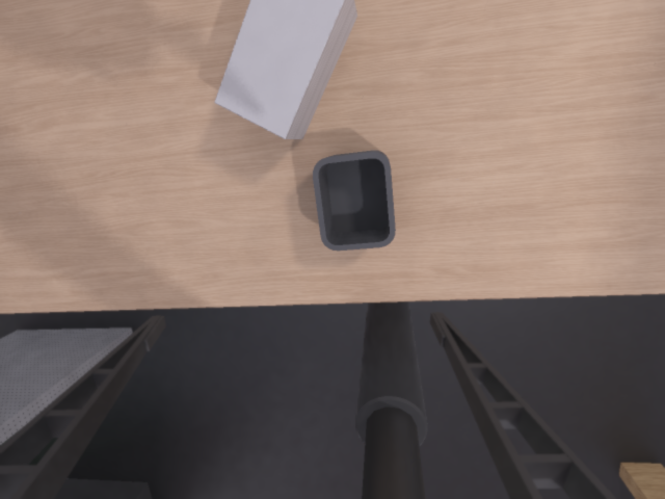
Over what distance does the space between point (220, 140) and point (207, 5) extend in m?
0.13

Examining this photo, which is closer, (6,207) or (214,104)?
(214,104)

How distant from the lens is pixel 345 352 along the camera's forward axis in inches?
56.43

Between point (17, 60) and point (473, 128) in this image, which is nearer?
point (473, 128)

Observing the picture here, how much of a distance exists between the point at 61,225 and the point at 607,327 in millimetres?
1537

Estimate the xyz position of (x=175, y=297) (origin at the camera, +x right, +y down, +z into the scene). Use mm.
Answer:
(-201, 62, 477)

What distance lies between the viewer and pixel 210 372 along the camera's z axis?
1.54 meters

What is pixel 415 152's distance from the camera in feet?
1.28

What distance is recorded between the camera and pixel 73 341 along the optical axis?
4.776 feet

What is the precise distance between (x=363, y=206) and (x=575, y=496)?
344 mm

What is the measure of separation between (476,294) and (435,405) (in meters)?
1.19

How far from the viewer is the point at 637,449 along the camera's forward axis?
1.39 m

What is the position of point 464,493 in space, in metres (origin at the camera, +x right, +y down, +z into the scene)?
(0.548, 1.008, 1.545)

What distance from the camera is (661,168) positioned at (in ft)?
1.19

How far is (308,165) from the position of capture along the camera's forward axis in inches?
16.04

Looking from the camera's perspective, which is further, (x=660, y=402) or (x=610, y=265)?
(x=660, y=402)

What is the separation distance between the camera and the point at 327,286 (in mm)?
444
